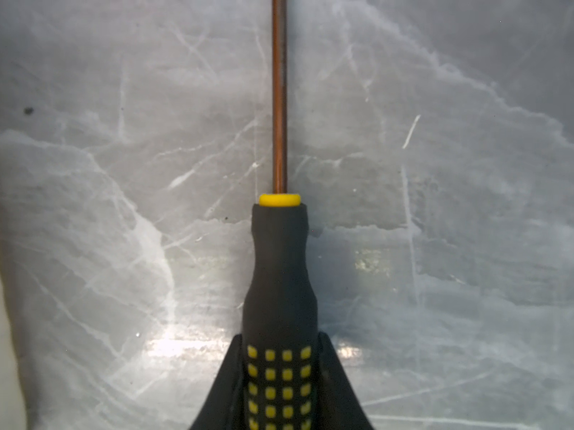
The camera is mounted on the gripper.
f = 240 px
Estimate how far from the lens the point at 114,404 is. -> 10.6 centimetres.
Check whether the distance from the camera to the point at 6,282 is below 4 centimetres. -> No.
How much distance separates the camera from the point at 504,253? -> 9.1 centimetres.
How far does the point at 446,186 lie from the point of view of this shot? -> 8.8 centimetres.
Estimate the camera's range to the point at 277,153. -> 8.4 centimetres.
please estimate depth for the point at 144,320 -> 10.0 centimetres.
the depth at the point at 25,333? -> 10.1 centimetres.
